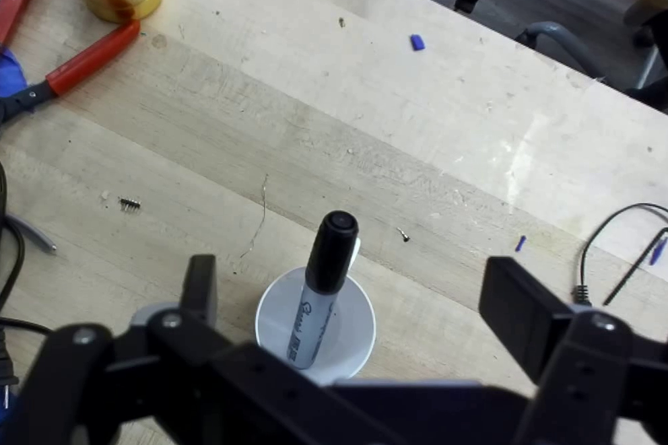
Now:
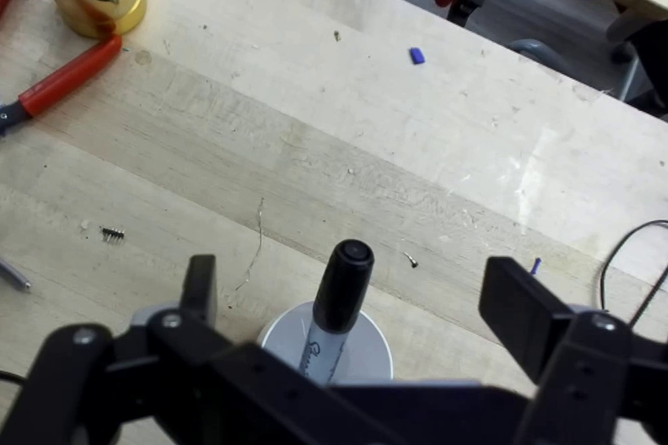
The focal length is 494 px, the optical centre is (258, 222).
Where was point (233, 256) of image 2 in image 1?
[238, 227]
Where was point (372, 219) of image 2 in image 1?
[368, 196]
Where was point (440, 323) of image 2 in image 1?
[427, 293]
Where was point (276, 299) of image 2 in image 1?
[277, 267]
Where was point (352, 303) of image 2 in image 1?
[339, 268]
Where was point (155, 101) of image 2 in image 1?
[170, 83]
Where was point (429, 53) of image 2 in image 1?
[429, 40]
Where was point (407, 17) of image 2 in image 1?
[409, 5]
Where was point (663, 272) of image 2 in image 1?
[643, 252]
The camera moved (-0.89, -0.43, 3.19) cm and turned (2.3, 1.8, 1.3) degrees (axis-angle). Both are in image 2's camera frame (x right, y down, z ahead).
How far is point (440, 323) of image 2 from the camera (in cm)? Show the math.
In image 1: (427, 293)
Lens distortion: small
Corrected for the turn = (427, 293) rotated by (-2.3, -1.8, -1.3) degrees = (413, 309)
Disparity in x = 413 - 440 = -27 px
Pixels from centre = 413 - 258 = 155 px
Depth = (focal length * move right - pixels from centre * move ahead) / disparity = (494 * (-0.89) - 155 * 3.19) / (-27) = (-439.66 - 494.45) / (-27) = -934.11 / (-27) = 34.6 cm
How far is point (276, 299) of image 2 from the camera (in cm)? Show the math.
In image 1: (277, 267)
Lens distortion: small
Corrected for the turn = (277, 267) rotated by (-2.3, -1.8, -1.3) degrees = (263, 287)
Disparity in x = 263 - 276 = -13 px
Pixels from centre = 263 - 258 = 5 px
Depth = (focal length * move right - pixels from centre * move ahead) / disparity = (494 * (-0.89) - 5 * 3.19) / (-13) = (-439.66 - 15.95) / (-13) = -455.61 / (-13) = 35.0 cm
